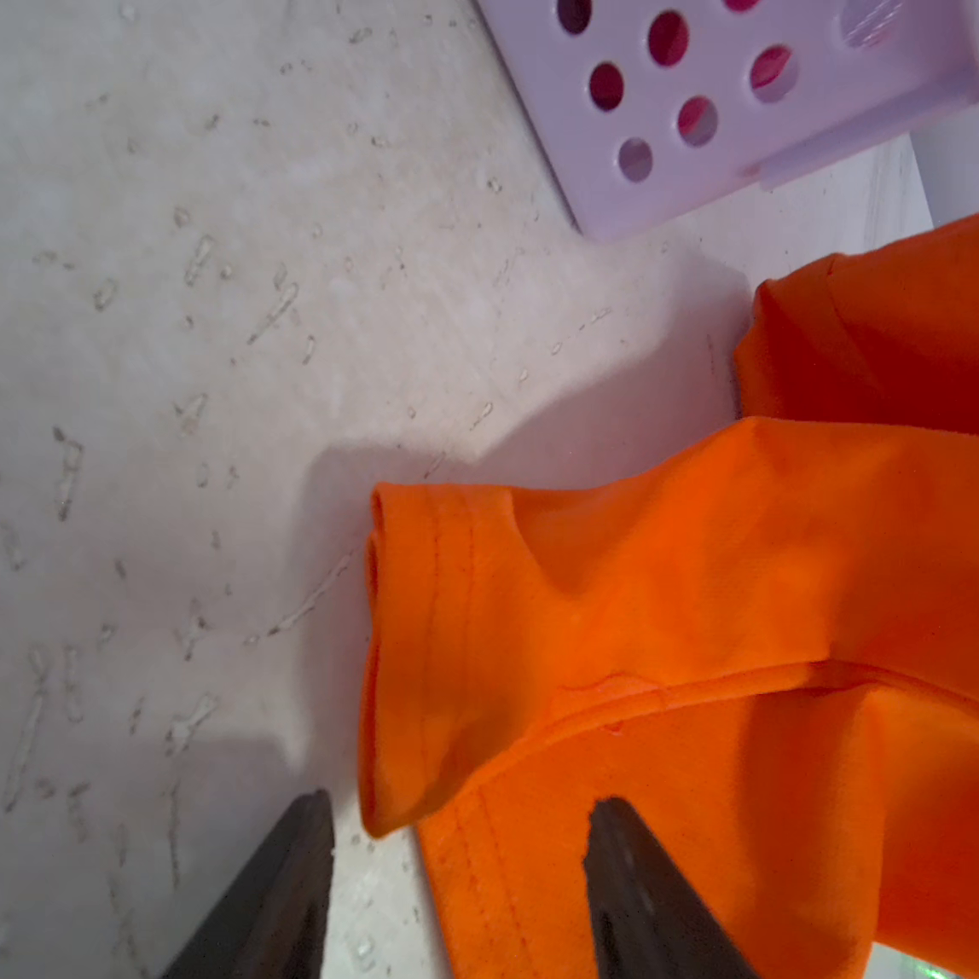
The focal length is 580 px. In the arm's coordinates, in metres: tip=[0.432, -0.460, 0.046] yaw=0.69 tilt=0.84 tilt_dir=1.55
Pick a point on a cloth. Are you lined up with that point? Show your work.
Cloth: pixel (911, 645)
Where the gripper would land, going straight down: (418, 800)
Offset right in the image ≈ 0.101 m
Offset up in the image ≈ 0.025 m
Image right, in the arm's axes = (cos(yaw), sin(yaw)) = (cos(0.69), sin(0.69)) = (0.771, 0.637)
Image up, in the arm's axes = (-sin(yaw), cos(yaw)) = (-0.637, 0.771)
Move = offset right * image right + offset up * image up = 0.101 * (0.771, 0.637) + 0.025 * (-0.637, 0.771) = (0.062, 0.084) m
New position = tip + move = (0.432, -0.460) + (0.062, 0.084) = (0.494, -0.376) m
Distance to move = sqrt(0.062^2 + 0.084^2) = 0.104 m
Lined up (within 0.02 m)? 0.104 >= 0.02, so no
